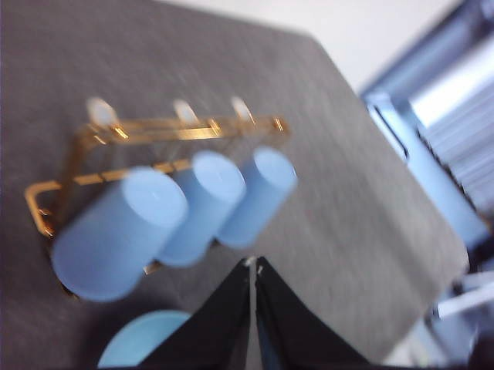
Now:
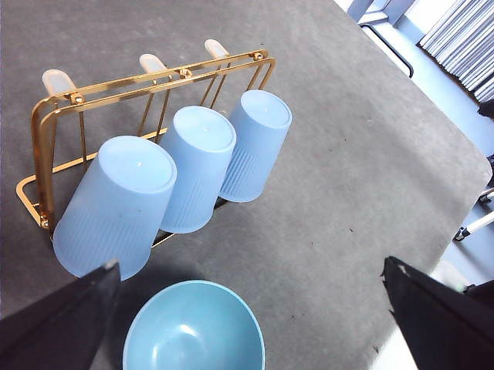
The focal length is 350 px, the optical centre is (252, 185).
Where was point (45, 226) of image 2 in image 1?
[49, 235]
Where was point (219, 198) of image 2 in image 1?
[212, 239]
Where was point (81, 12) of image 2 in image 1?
[124, 49]
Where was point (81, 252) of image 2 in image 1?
[81, 265]
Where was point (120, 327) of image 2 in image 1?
[95, 344]
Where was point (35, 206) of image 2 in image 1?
[42, 215]
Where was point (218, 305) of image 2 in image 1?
hidden
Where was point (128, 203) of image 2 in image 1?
[138, 229]
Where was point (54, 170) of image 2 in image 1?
hidden
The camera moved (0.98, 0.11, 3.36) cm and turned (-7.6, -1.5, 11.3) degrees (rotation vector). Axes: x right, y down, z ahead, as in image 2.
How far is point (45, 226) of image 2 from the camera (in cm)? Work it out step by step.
In image 1: (49, 235)
Lens distortion: small
With the camera's turn undone = (49, 235) rotated by (7.6, 1.5, -11.3) degrees = (73, 225)
Shift in x = 73 - 45 = 28 px
Pixels from centre = 73 - 252 = -179 px
Depth = (focal length * move right - pixels from centre * move ahead) / shift = (350 * 0.98 - (-179) * 3.36) / 28 = (343 - (-601.44)) / 28 = 944.44 / 28 = 33.7 cm
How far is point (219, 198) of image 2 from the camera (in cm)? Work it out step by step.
In image 1: (212, 239)
Lens distortion: small
With the camera's turn undone = (212, 239) rotated by (7.6, 1.5, -11.3) degrees = (228, 198)
Shift in x = 228 - 219 = 9 px, too small to triangulate
Estimated depth ≈ 45.2 cm
